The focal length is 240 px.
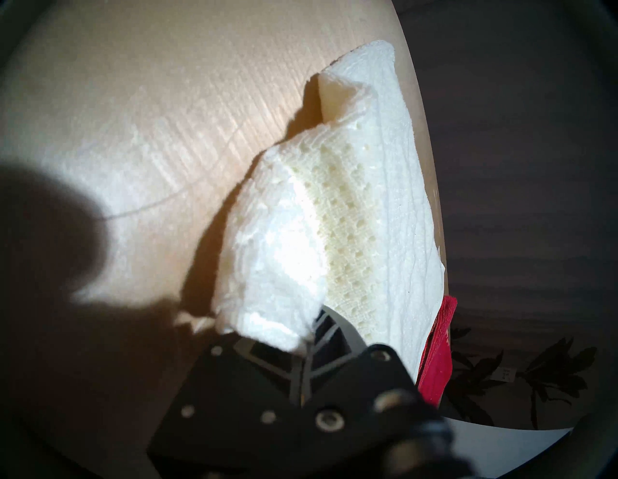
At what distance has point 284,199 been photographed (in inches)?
3.93

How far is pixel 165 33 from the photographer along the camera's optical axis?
0.07 meters

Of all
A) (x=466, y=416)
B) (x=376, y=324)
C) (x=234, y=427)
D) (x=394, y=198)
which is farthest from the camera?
(x=466, y=416)

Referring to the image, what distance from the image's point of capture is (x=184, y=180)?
0.07 meters

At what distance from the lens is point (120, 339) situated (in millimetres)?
60

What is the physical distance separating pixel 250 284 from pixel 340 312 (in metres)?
0.07

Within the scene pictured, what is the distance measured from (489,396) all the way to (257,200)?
165.4cm

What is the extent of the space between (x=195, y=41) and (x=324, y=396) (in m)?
0.12

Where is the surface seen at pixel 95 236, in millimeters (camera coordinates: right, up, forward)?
(-57, 0, 56)

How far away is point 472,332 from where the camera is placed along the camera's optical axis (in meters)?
1.30

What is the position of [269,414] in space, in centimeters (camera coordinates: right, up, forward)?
(-0.8, -4.2, 5.1)

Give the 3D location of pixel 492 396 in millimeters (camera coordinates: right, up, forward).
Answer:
(1024, -862, 1032)

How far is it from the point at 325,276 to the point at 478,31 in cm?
94.8

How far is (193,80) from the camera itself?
0.246 ft

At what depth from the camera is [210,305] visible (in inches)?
3.33

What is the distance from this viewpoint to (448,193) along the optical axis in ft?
3.09

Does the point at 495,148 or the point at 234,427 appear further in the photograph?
the point at 495,148

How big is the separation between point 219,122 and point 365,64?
14.1 cm

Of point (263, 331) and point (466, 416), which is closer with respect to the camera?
point (263, 331)

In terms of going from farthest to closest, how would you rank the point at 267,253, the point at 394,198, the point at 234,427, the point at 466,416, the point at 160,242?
the point at 466,416 → the point at 394,198 → the point at 267,253 → the point at 160,242 → the point at 234,427

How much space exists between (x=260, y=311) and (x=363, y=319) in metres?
0.08

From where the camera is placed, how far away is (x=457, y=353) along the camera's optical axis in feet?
3.83

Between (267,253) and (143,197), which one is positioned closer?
(143,197)
